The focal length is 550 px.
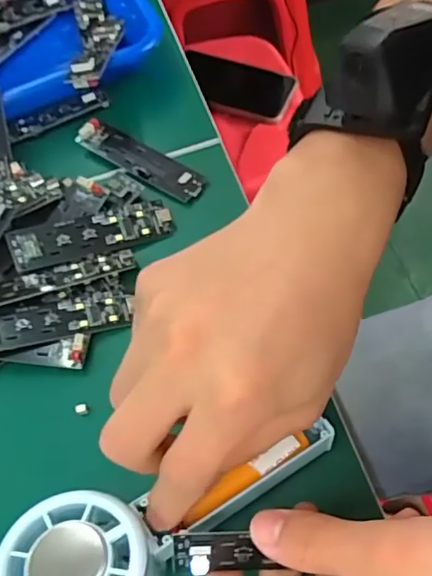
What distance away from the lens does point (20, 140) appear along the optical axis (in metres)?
0.424

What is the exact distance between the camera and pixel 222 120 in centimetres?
75.8

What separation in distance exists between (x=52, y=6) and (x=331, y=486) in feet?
1.345

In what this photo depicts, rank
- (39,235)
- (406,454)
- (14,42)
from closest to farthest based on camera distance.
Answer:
(39,235), (406,454), (14,42)

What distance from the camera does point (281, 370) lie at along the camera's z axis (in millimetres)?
199

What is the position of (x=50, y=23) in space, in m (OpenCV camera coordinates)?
(-0.115, -0.189, 0.479)

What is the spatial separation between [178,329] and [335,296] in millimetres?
63

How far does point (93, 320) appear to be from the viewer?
33.4 cm

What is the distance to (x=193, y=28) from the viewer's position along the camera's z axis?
1.111 m

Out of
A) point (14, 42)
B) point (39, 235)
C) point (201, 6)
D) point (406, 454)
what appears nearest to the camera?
point (39, 235)

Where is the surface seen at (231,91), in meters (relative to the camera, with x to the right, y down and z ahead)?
(0.037, -0.301, 0.946)

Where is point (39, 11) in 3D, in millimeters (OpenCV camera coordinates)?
(-122, -196, 477)

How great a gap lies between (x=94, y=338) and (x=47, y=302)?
0.109ft

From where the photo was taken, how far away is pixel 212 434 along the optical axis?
19.7cm

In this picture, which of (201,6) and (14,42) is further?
(201,6)

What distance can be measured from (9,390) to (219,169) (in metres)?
0.191

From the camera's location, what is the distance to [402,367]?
424mm

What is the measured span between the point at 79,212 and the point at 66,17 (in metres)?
0.199

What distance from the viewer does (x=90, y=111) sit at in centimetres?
42.7

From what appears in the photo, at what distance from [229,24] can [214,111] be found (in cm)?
43.8

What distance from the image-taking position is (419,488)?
0.431 meters
